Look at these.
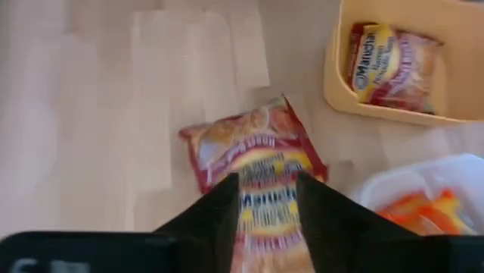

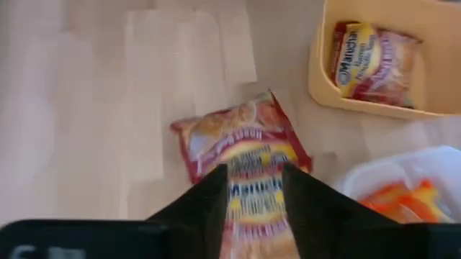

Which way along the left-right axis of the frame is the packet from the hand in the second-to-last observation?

right

